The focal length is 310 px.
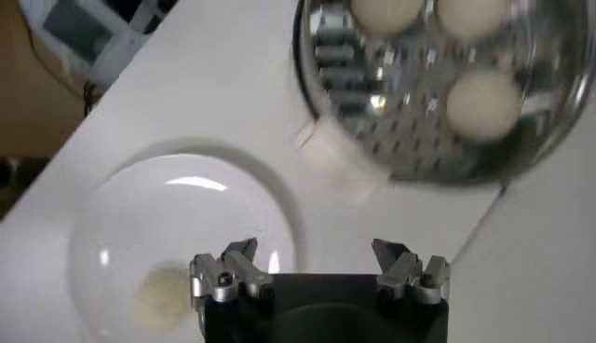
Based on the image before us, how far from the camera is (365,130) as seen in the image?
0.34 meters

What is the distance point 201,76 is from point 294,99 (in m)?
0.14

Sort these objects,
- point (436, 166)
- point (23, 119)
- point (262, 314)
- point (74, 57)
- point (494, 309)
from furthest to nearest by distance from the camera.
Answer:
point (23, 119)
point (74, 57)
point (494, 309)
point (436, 166)
point (262, 314)

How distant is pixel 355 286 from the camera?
154 mm

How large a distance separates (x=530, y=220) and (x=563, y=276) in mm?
107

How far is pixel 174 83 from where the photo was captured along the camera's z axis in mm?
446

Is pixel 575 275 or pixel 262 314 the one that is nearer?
pixel 262 314

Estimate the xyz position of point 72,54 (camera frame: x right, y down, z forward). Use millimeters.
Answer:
(-676, -348, 891)

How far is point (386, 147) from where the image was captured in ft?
1.12

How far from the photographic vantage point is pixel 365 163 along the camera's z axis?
0.935ft

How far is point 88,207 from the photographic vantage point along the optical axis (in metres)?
0.42

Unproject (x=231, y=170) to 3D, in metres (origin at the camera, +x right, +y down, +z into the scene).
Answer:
(-0.101, -0.004, 0.439)

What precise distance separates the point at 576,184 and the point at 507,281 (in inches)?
6.86

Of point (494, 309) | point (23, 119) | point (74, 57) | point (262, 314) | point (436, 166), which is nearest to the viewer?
point (262, 314)

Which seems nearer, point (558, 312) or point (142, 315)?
point (558, 312)

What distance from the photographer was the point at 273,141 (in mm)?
471

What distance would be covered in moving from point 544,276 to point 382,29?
1.233ft

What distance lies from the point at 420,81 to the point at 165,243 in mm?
410

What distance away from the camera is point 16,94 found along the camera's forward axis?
1058 mm

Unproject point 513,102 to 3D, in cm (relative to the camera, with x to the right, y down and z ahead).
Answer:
(21.5, -7.2, 30.6)

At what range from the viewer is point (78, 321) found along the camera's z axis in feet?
1.44

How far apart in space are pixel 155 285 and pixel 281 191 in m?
0.23

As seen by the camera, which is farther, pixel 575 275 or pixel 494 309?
pixel 494 309
